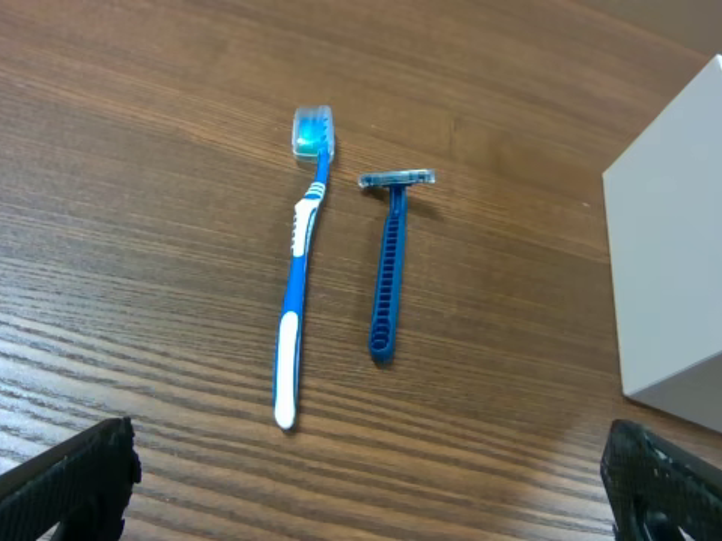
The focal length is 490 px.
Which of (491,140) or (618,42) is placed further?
(618,42)

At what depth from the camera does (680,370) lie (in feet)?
0.728

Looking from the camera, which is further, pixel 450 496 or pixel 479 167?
pixel 479 167

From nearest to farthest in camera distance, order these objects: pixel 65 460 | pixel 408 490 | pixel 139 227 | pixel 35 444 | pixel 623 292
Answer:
pixel 65 460
pixel 35 444
pixel 408 490
pixel 139 227
pixel 623 292

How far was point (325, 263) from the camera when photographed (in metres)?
0.250

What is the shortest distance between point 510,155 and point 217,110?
20.0cm

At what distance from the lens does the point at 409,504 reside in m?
0.197

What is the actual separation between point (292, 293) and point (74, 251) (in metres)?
0.097

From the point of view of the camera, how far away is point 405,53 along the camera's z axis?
1.256ft

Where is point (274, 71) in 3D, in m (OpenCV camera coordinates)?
(-0.057, -0.132, 0.325)

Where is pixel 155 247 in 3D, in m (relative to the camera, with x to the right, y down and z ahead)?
(-0.095, -0.011, 0.229)

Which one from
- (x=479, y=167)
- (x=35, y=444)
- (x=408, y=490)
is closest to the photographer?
(x=35, y=444)

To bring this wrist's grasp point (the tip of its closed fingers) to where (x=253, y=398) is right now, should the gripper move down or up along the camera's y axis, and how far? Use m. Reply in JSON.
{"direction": "down", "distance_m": 0.019}

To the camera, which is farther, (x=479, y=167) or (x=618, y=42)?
(x=618, y=42)

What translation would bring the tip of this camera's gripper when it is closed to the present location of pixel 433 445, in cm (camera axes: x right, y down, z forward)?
(3.1, 4.3, 11.8)

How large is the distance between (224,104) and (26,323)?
0.165 metres

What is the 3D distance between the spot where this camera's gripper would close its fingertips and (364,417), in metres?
0.120

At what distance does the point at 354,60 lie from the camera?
14.07 inches

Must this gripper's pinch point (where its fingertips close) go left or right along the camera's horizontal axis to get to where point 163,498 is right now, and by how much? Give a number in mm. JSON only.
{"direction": "left", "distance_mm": 72}

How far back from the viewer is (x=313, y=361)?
0.719 feet

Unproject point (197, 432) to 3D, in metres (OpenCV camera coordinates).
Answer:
(-0.063, 0.063, 0.190)

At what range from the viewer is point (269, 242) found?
24.8cm

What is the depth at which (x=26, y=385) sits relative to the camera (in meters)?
0.183

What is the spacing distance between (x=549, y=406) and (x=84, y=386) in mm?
207

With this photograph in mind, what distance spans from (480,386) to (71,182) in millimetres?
220

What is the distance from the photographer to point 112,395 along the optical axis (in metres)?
0.189

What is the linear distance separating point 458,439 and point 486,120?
0.791 ft
